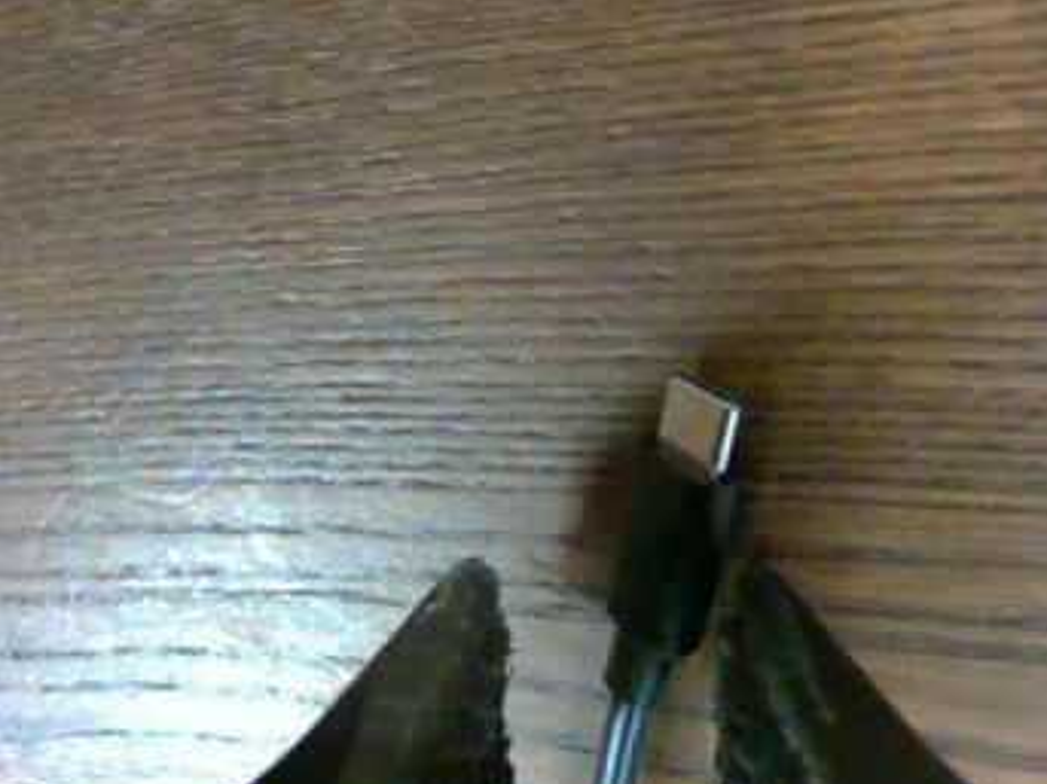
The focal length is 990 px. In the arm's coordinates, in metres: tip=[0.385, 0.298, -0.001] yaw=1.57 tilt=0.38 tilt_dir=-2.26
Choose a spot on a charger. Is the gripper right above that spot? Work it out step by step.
Charger: pixel (688, 465)
Going straight down, the gripper lands at: (628, 601)
Gap right in the picture ≈ 0.005 m
Gap up in the picture ≈ 0.015 m
Picture right, in the arm's axes = (cos(yaw), sin(yaw)) = (cos(1.57), sin(1.57)) = (0.001, 1.000)
Picture up, in the arm's axes = (-sin(yaw), cos(yaw)) = (-1.000, 0.001)
Move = gap right × picture right + gap up × picture up = 0.005 × (0.001, 1.000) + 0.015 × (-1.000, 0.001) = (-0.015, 0.005) m
New position = tip + move = (0.385, 0.298) + (-0.015, 0.005) = (0.370, 0.303) m
Distance to move = √((-0.015)² + 0.005²) = 0.016 m
Lined up (within 0.02 m)? 0.016 < 0.02, so yes
